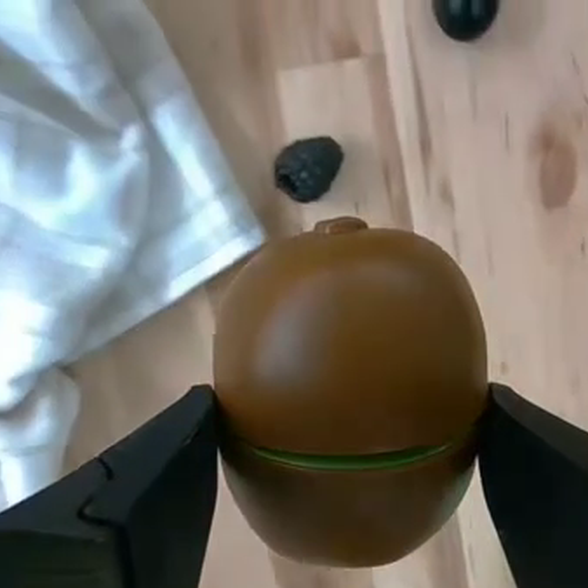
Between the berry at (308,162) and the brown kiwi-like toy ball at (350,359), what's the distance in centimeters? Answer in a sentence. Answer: The 3D distance between the berry at (308,162) and the brown kiwi-like toy ball at (350,359) comes to 13.7 centimetres.
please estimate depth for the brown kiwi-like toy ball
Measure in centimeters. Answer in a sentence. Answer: The z-distance from the camera to the brown kiwi-like toy ball is 8.6 centimetres.
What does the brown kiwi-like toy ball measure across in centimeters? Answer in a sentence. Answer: The brown kiwi-like toy ball is roughly 4.6 centimetres across.
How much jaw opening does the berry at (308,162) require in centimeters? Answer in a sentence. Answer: The real width of the berry at (308,162) is roughly 2.1 centimetres.
